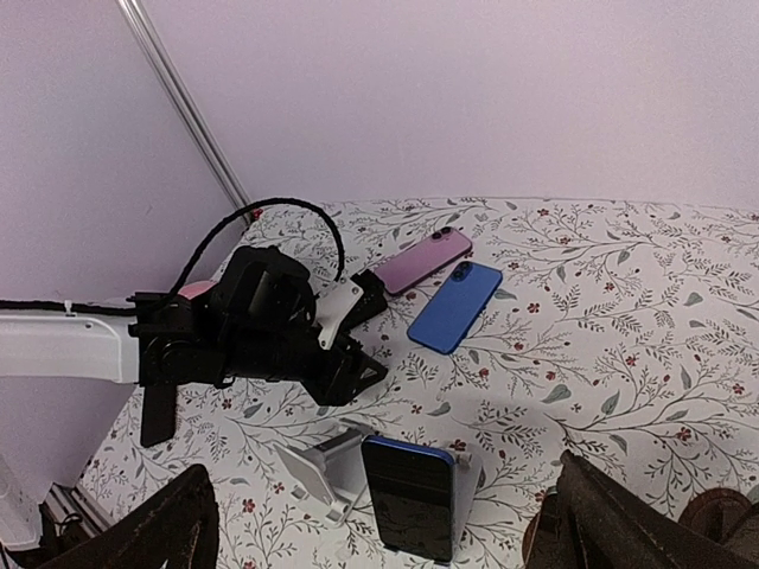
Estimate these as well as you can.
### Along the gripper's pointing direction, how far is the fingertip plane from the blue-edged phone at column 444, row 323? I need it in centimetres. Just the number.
37.7

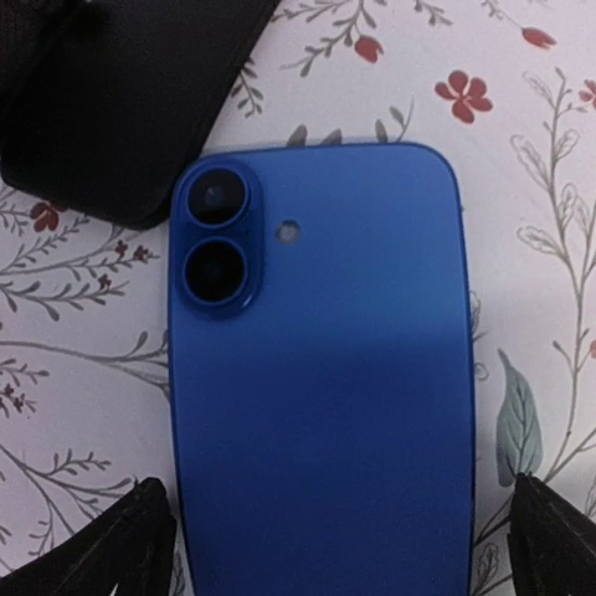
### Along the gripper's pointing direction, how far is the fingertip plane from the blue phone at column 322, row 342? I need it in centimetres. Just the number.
1.9

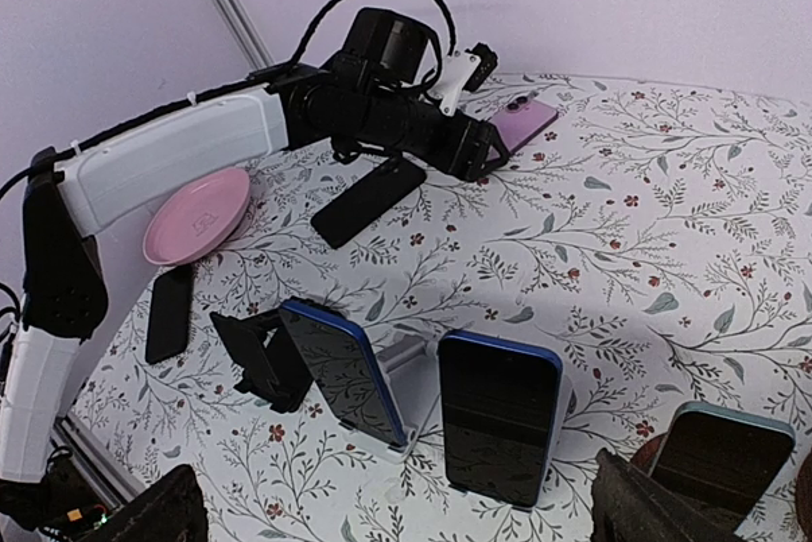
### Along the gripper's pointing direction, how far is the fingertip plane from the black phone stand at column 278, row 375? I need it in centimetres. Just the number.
24.8

